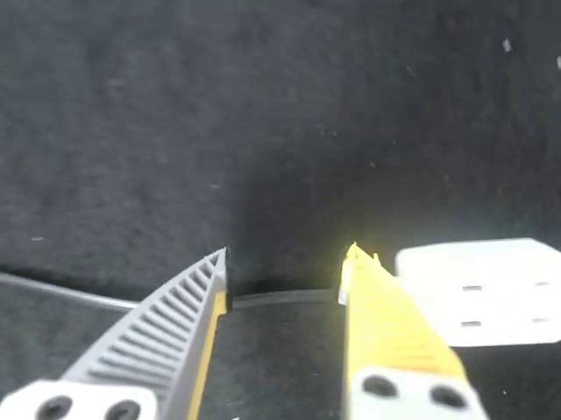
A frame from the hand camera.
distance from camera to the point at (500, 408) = 151 millimeters
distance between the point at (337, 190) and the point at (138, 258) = 71 millimeters
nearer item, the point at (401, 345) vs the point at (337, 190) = The point at (401, 345)
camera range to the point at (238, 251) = 136 millimeters
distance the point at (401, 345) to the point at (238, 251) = 66 millimeters
